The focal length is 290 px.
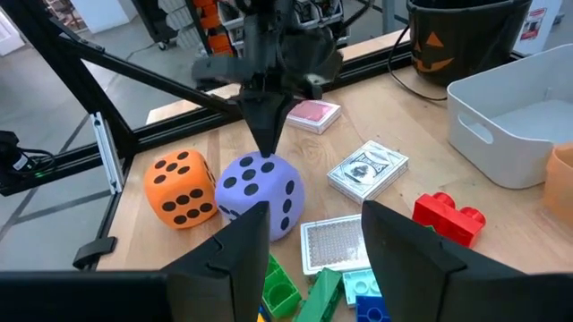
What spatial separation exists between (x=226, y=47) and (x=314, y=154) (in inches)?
88.77

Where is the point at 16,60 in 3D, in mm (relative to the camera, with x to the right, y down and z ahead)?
(-4380, -1653, 4609)

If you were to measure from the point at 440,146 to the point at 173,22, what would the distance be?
2.529 meters

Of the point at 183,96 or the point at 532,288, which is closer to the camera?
the point at 532,288

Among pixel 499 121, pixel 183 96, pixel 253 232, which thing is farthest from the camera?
pixel 183 96

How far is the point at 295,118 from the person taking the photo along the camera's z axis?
519 millimetres

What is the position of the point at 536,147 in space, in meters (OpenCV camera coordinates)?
(0.248, -0.016, 0.284)

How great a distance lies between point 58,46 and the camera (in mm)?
444

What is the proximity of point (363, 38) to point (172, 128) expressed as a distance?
272.5cm

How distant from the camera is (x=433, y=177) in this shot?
37.1 centimetres

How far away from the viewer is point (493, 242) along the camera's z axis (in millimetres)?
292

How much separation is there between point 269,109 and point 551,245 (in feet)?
1.026

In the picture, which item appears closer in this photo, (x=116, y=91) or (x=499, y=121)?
(x=499, y=121)

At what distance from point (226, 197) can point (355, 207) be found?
0.531 feet

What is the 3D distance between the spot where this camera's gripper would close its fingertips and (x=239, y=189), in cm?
21.7

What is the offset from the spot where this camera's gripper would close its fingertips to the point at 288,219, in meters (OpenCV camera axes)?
(-0.010, 0.050, 0.238)

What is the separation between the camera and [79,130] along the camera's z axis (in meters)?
2.682

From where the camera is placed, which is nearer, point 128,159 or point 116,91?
point 128,159

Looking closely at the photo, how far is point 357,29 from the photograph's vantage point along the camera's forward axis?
3.073 m

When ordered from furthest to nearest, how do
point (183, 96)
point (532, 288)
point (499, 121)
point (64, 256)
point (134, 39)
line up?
1. point (134, 39)
2. point (64, 256)
3. point (183, 96)
4. point (499, 121)
5. point (532, 288)

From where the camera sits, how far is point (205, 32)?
2.398 m

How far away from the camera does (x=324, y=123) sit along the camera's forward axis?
0.492 m

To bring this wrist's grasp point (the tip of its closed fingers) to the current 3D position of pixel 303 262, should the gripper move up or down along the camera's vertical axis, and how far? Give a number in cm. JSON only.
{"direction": "down", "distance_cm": 8.8}

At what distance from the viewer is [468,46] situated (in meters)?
0.428

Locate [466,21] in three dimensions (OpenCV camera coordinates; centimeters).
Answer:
(25.2, -20.0, 40.4)

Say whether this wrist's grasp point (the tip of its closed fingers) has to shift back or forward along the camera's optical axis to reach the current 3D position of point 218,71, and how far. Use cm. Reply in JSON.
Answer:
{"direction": "forward", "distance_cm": 14.8}

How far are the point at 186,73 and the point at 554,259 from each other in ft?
10.568
